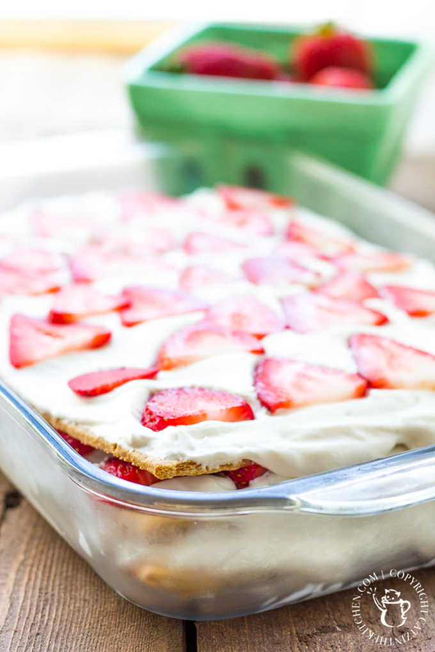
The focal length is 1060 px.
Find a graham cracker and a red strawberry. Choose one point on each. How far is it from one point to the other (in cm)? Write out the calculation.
Graham cracker: pixel (139, 457), depth ≈ 30.0 cm
Red strawberry: pixel (193, 408), depth ≈ 31.6 cm
Gap in the image plane ≈ 1.9 cm
Depth gap = 31.6 - 30.0 = 1.6 cm
Straight-line distance = √(gap in the image plane² + depth gap²) = √(1.9² + 1.6²) = 2.5 cm
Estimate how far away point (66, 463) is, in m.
0.280
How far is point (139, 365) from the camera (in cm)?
34.5
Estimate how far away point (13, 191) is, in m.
0.497
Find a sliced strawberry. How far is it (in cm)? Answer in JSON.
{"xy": [303, 384], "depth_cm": 33.2}
